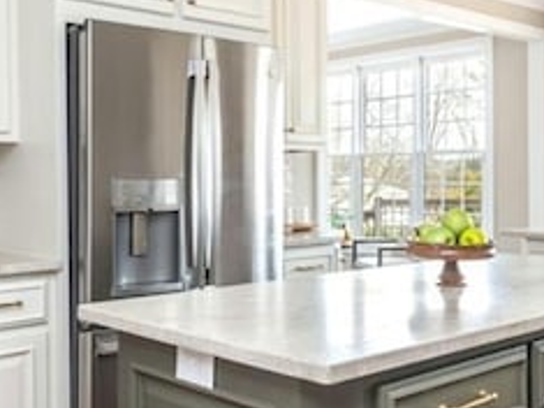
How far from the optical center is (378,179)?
7483mm

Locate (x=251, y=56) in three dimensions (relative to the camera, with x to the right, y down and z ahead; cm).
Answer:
(-8, -61, 337)

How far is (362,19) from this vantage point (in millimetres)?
7203

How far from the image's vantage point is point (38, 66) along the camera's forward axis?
3143mm

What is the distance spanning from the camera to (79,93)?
3011 millimetres

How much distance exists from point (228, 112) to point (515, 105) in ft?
12.5

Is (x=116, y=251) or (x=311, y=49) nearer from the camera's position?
(x=116, y=251)

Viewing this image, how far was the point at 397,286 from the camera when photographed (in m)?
2.22

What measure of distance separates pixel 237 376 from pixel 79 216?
1.62 m

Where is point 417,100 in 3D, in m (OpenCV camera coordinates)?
(1.31, -0.92, 7.15)

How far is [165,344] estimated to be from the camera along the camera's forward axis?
1745 mm

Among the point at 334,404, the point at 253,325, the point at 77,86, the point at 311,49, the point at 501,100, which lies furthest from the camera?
the point at 501,100

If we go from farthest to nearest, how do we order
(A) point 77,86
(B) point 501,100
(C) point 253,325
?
(B) point 501,100, (A) point 77,86, (C) point 253,325

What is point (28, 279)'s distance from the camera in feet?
9.87

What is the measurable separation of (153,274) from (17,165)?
706 mm

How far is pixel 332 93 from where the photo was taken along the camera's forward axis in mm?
7915

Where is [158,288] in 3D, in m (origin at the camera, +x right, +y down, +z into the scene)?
(-0.42, 0.32, 3.14)

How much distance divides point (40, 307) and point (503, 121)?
451 centimetres

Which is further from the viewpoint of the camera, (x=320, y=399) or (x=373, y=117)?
(x=373, y=117)

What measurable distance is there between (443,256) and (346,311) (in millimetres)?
356

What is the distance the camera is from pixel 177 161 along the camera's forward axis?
3161mm

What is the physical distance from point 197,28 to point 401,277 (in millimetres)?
1569
